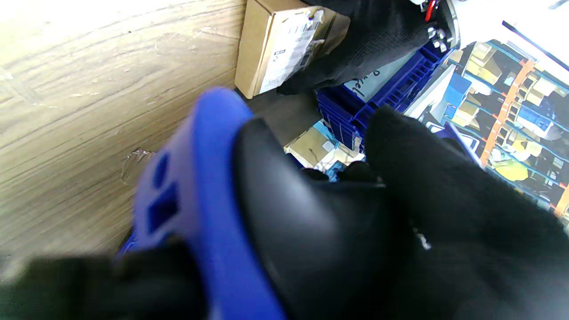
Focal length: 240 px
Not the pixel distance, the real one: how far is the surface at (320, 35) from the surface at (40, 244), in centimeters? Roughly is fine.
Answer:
about 39 cm
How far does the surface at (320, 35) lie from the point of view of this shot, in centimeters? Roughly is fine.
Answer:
about 30 cm
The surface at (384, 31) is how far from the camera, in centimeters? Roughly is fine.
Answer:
about 24 cm
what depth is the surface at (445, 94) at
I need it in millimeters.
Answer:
about 835 mm
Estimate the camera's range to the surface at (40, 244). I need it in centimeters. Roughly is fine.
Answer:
about 25 cm
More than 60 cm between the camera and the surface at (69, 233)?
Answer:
no
